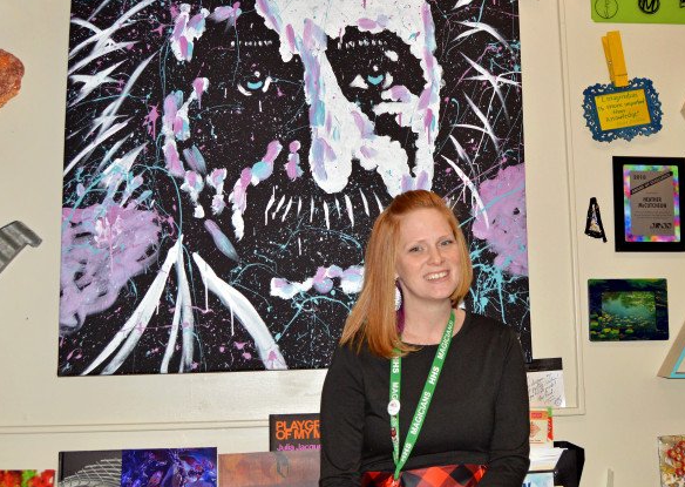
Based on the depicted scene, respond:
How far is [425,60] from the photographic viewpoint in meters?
2.51

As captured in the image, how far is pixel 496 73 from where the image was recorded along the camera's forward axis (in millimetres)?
2537

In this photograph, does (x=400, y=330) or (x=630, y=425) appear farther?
(x=630, y=425)

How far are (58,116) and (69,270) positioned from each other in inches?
18.6

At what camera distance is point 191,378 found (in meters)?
2.37

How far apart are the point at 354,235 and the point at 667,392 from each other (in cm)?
111

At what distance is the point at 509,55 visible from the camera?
255cm

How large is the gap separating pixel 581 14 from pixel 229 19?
114cm

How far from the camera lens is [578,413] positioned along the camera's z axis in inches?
97.2

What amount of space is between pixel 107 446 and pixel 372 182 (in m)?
1.11

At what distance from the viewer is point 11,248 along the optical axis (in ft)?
7.78

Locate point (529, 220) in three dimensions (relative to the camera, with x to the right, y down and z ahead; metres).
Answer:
(0.59, -0.07, 2.52)

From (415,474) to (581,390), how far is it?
0.87 m

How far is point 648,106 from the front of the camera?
255cm

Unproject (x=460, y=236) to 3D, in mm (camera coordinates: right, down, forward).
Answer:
(289, -18, 1952)

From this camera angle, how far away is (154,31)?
245 centimetres

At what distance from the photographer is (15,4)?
2425 millimetres

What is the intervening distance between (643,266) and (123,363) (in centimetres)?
164

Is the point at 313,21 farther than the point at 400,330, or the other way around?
the point at 313,21

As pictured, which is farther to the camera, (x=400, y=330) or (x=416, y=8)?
(x=416, y=8)

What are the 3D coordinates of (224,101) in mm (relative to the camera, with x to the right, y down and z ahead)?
(-365, -440, 2447)
